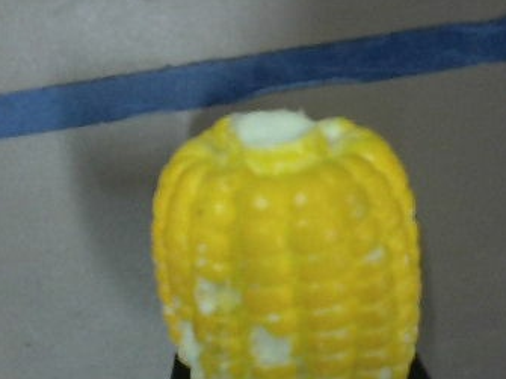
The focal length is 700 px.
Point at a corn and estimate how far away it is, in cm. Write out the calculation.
Location: (284, 228)
Opposite edges: (163, 306), (417, 306)
Size in pixels = 417 - 163 = 254 px
Actual size: about 4.3 cm
Distance = focal length * actual size / size in pixels = 700 * 4.3 / 254 = 11.9 cm
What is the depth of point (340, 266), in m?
0.108
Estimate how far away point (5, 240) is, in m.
0.161
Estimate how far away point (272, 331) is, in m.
0.110
